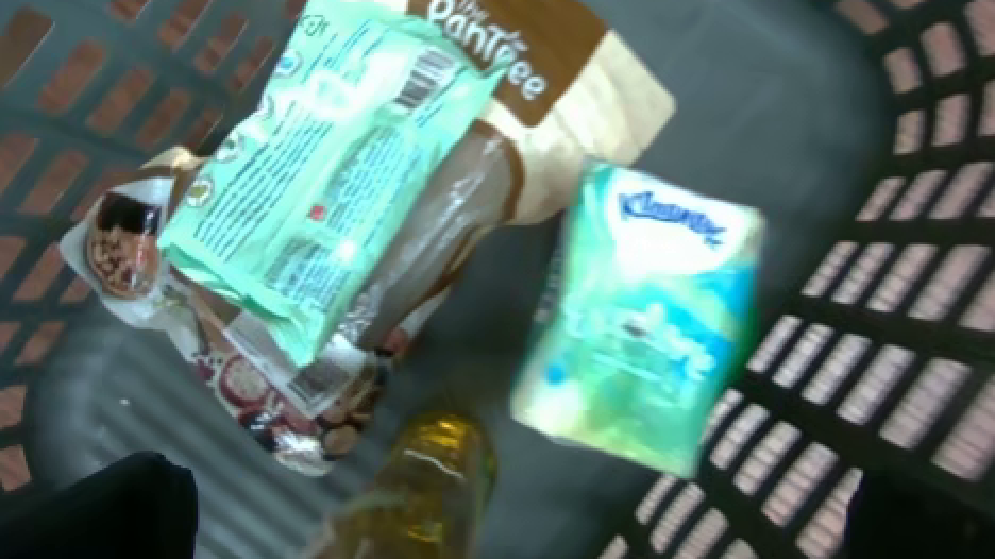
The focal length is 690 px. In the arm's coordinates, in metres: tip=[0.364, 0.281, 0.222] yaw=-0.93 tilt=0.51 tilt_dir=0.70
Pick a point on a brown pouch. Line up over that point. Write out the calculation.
Brown pouch: pixel (564, 79)
Spot straight below the gripper: (518, 397)
Offset right in the image ~ 0.016 m
Offset up in the image ~ 0.108 m
Image right, in the arm's axes = (cos(yaw), sin(yaw)) = (cos(-0.93), sin(-0.93)) = (0.598, -0.802)
Image up, in the arm's axes = (-sin(yaw), cos(yaw)) = (0.802, 0.598)
Move = offset right * image right + offset up * image up = 0.016 * (0.598, -0.802) + 0.108 * (0.802, 0.598) = (0.096, 0.052) m
New position = tip + move = (0.364, 0.281) + (0.096, 0.052) = (0.460, 0.333) m
Distance to move = sqrt(0.096**2 + 0.052**2) = 0.109 m
Lined up to begin with (within 0.02 m)? 0.109 >= 0.02, so no
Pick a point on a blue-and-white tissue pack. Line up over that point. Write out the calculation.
Blue-and-white tissue pack: pixel (649, 322)
Spot straight below the gripper: (518, 397)
Offset right in the image ~ 0.034 m
Offset up in the image ~ 0.021 m
Image right, in the arm's axes = (cos(yaw), sin(yaw)) = (cos(-0.93), sin(-0.93)) = (0.598, -0.802)
Image up, in the arm's axes = (-sin(yaw), cos(yaw)) = (0.802, 0.598)
Move = offset right * image right + offset up * image up = 0.034 * (0.598, -0.802) + 0.021 * (0.802, 0.598) = (0.037, -0.015) m
New position = tip + move = (0.364, 0.281) + (0.037, -0.015) = (0.401, 0.266) m
Distance to move = sqrt(0.037**2 + (-0.015)**2) = 0.040 m
Lined up to begin with (within 0.02 m)? 0.040 >= 0.02, so no
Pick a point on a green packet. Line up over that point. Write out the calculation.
Green packet: pixel (330, 166)
Spot straight below the gripper: (518, 397)
Offset right in the image ~ -0.066 m
Offset up in the image ~ 0.070 m
Image right, in the arm's axes = (cos(yaw), sin(yaw)) = (cos(-0.93), sin(-0.93)) = (0.598, -0.802)
Image up, in the arm's axes = (-sin(yaw), cos(yaw)) = (0.802, 0.598)
Move = offset right * image right + offset up * image up = -0.066 * (0.598, -0.802) + 0.070 * (0.802, 0.598) = (0.017, 0.095) m
New position = tip + move = (0.364, 0.281) + (0.017, 0.095) = (0.381, 0.376) m
Distance to move = sqrt(0.017**2 + 0.095**2) = 0.097 m
Lined up to begin with (within 0.02 m)? 0.097 >= 0.02, so no
